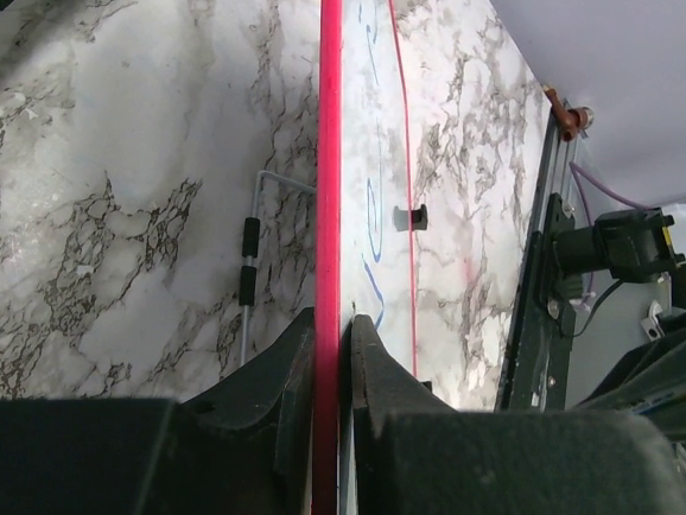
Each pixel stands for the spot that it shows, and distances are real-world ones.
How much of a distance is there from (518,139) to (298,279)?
17.96 inches

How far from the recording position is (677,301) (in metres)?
1.06

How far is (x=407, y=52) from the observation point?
0.50m

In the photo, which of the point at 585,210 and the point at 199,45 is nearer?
the point at 199,45

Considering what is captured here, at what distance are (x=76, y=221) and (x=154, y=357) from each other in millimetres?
86

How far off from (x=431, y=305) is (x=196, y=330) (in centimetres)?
24.0

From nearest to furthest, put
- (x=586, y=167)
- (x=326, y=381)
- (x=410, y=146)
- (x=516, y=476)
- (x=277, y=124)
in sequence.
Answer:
(x=516, y=476), (x=326, y=381), (x=277, y=124), (x=410, y=146), (x=586, y=167)

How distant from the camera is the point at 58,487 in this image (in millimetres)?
31

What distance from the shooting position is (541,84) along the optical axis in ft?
2.56

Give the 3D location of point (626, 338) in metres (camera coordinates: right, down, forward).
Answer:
(0.503, 0.144, 0.806)

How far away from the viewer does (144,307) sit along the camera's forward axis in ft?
0.88

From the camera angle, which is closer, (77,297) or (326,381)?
(326,381)

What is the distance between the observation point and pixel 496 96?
0.64m

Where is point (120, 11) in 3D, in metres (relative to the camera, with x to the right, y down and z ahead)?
(-0.138, -0.153, 0.292)

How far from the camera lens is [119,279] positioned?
26.1cm

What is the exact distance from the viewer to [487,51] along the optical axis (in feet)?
2.10

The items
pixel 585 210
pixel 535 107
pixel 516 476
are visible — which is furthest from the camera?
pixel 585 210

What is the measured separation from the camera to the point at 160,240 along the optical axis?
0.923 ft

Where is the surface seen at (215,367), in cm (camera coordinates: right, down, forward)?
(-7.9, 6.8, 28.8)

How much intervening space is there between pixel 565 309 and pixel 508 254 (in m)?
0.15

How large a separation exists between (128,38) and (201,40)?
0.05 metres

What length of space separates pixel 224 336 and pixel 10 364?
0.11m
